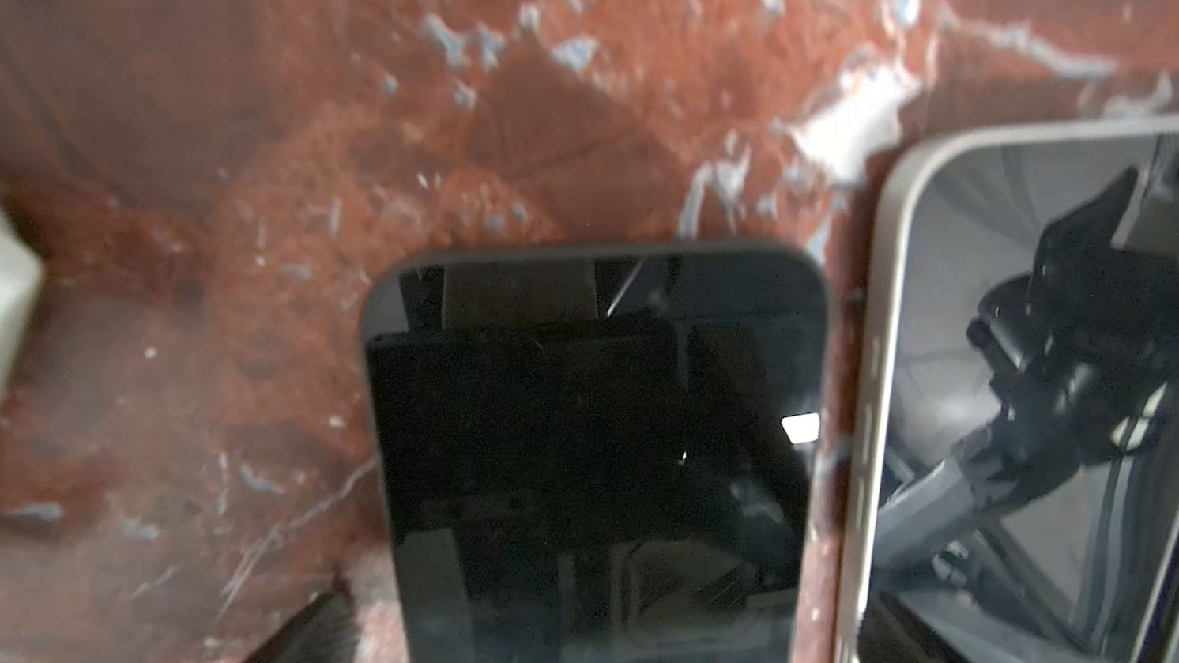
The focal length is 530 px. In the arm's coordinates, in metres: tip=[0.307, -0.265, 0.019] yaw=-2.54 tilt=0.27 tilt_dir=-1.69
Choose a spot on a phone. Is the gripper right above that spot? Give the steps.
Phone: pixel (586, 491)
Going straight down, the gripper lands at: (601, 610)
Error right in the picture ≈ -0.002 m
Error up in the picture ≈ 0.023 m
Picture right, in the arm's axes = (cos(yaw), sin(yaw)) = (cos(-2.54), sin(-2.54)) = (-0.824, -0.566)
Picture up, in the arm's axes = (-sin(yaw), cos(yaw)) = (0.566, -0.824)
Move = error right × picture right + error up × picture up = -0.002 × (-0.824, -0.566) + 0.023 × (0.566, -0.824) = (0.015, -0.018) m
Target = tip + move = (0.307, -0.265) + (0.015, -0.018) = (0.322, -0.283) m
Distance to move = √(0.015² + (-0.018)²) = 0.023 m
Lined up (within 0.02 m)? 0.023 ≥ 0.02, so no
